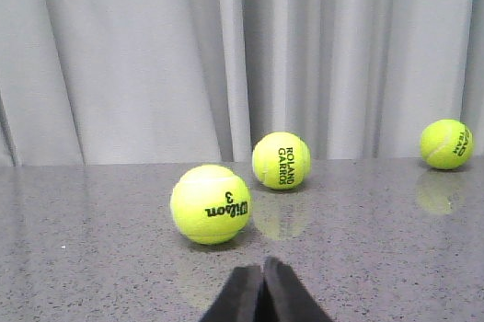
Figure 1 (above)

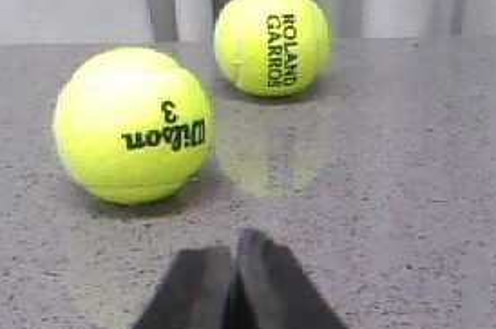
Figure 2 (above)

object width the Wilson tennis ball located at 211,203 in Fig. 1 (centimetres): 6.8
